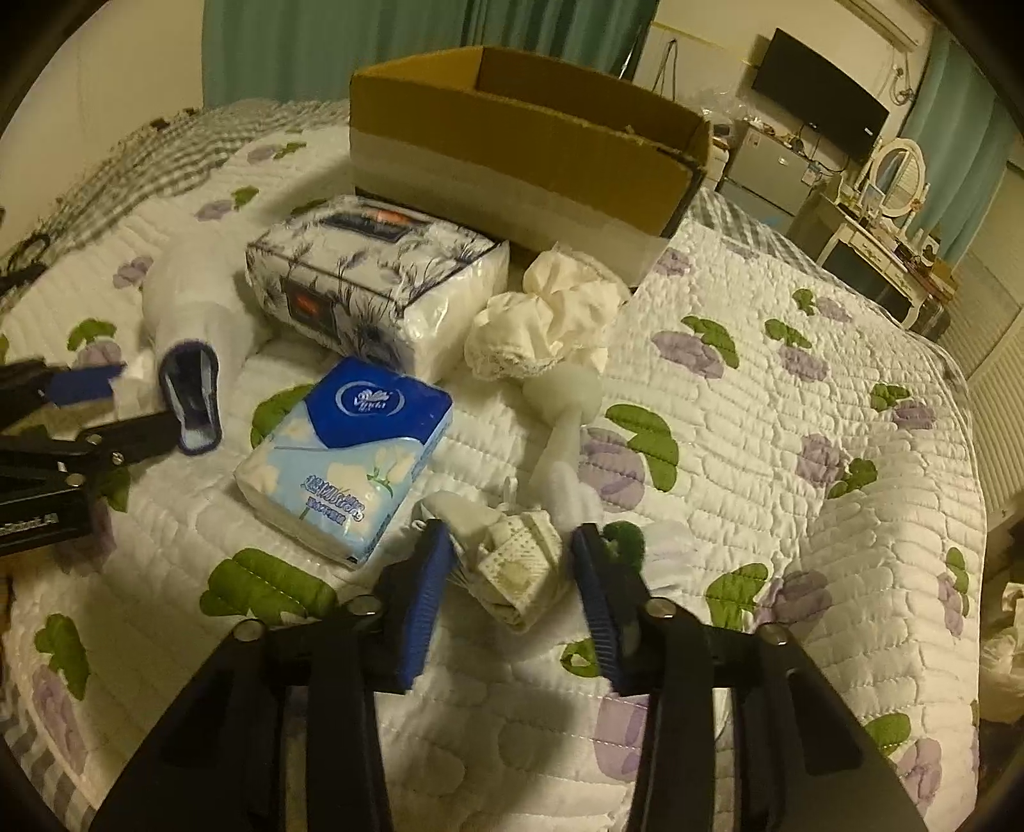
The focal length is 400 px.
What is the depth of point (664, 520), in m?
0.163
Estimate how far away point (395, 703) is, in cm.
9.0
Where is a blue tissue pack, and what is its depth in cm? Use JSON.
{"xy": [352, 448], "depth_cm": 11.8}
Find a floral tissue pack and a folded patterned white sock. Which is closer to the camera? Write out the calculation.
Floral tissue pack: at (378, 282), depth ≈ 14.0 cm
Folded patterned white sock: at (512, 570), depth ≈ 10.7 cm
Depths: 10.7 < 14.0
Closer: folded patterned white sock
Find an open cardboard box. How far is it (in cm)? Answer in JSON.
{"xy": [532, 148], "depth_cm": 16.3}
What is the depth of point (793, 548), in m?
0.167
